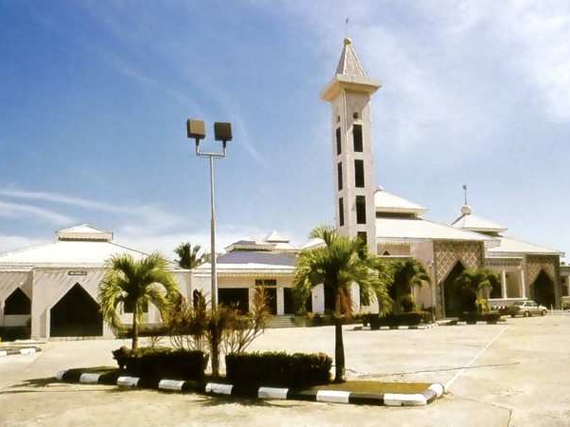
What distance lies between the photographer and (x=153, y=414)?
10014mm

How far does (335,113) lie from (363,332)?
65.7 ft

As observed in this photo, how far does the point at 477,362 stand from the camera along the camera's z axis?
1612 cm

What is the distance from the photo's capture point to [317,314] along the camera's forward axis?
129 feet

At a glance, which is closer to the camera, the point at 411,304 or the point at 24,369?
the point at 24,369

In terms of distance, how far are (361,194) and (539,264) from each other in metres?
21.3

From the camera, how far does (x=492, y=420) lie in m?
8.94

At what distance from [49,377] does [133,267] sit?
4258 millimetres

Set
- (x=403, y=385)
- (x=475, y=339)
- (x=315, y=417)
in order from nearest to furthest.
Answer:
1. (x=315, y=417)
2. (x=403, y=385)
3. (x=475, y=339)

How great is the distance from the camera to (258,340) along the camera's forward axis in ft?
88.2

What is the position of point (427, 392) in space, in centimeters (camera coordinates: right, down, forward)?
(284, 359, 1083)

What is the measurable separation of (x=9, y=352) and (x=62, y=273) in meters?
9.42

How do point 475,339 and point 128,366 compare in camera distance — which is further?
point 475,339

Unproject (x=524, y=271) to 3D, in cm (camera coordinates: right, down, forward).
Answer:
(2244, 547, 5068)

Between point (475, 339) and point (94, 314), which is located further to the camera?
point (94, 314)

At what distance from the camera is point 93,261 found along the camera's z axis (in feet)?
118

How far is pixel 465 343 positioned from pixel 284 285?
69.1 feet

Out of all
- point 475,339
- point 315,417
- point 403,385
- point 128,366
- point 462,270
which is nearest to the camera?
point 315,417

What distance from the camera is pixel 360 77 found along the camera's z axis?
142 feet

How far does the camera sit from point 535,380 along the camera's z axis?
499 inches

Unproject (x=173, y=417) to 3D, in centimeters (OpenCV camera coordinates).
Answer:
(-200, 367, 964)

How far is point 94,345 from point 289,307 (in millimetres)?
17863

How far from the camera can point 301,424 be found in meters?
8.98
